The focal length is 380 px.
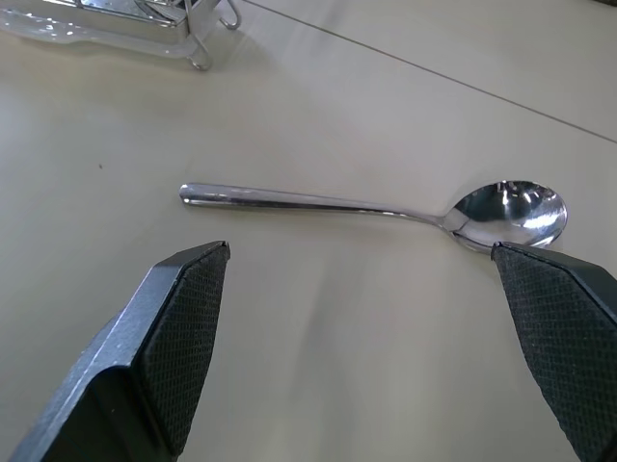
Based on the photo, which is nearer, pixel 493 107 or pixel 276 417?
pixel 276 417

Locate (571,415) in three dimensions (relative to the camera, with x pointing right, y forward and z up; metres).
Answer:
(0.050, 0.070, -0.035)

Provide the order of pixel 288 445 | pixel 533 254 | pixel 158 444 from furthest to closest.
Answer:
pixel 288 445
pixel 533 254
pixel 158 444

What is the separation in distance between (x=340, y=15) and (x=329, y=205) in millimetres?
200

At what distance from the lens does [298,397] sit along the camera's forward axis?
0.435 ft

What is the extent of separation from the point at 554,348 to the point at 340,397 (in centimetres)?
7.8

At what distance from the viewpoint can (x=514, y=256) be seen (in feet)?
0.308

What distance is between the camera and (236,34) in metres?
0.266

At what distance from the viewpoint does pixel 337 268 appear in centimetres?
16.5

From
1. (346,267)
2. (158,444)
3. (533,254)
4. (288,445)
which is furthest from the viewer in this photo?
(346,267)

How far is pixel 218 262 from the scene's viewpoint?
0.096 metres

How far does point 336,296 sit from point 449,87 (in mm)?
185

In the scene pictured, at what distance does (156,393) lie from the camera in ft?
0.199

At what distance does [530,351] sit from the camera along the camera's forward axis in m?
0.085

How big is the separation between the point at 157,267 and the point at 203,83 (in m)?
0.181

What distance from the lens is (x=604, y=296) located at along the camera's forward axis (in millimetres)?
67

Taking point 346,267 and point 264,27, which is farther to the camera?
point 264,27

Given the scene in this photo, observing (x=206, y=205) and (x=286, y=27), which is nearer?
(x=206, y=205)

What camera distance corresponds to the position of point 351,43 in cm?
27.7

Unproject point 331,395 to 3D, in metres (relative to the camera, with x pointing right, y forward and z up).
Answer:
(0.010, 0.135, -0.059)

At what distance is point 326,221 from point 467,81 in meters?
0.171

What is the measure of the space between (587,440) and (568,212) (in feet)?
0.528

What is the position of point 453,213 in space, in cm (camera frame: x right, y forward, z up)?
(7.3, 18.5, 0.9)
